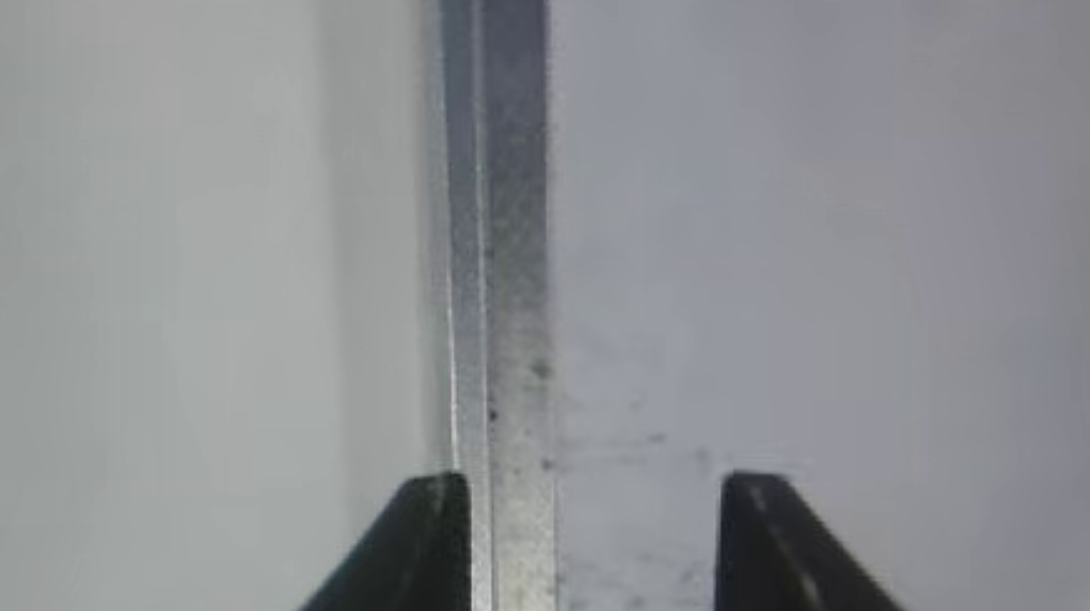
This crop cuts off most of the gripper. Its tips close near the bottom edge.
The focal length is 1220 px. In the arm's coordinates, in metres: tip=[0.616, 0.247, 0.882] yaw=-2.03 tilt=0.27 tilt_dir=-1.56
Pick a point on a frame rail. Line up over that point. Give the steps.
Frame rail: at (492, 183)
Spot straight below the gripper: (474, 345)
Error right in the image ≈ 0.004 m
Error up in the image ≈ 0.026 m
Image right, in the arm's axes = (cos(yaw), sin(yaw)) = (cos(-2.03), sin(-2.03)) = (-0.443, -0.896)
Image up, in the arm's axes = (-sin(yaw), cos(yaw)) = (0.896, -0.443)
Move = error right × image right + error up × image up = 0.004 × (-0.443, -0.896) + 0.026 × (0.896, -0.443) = (0.022, -0.015) m
New position = tip + move = (0.616, 0.247) + (0.022, -0.015) = (0.638, 0.232) m
Distance to move = √(0.022² + (-0.015)²) = 0.027 m
Lined up before moving (within 0.02 m)? 0.027 ≥ 0.02, so no
